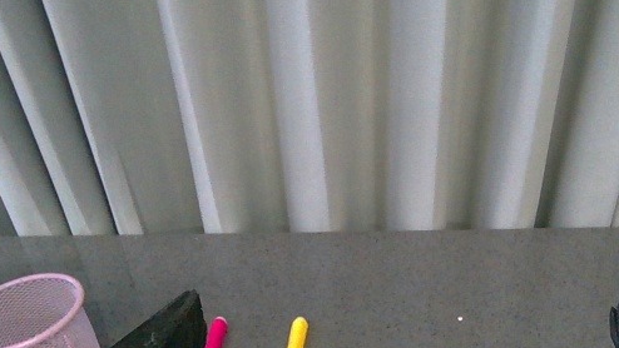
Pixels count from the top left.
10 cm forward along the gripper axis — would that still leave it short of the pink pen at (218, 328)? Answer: Yes
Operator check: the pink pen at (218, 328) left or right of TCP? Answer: left
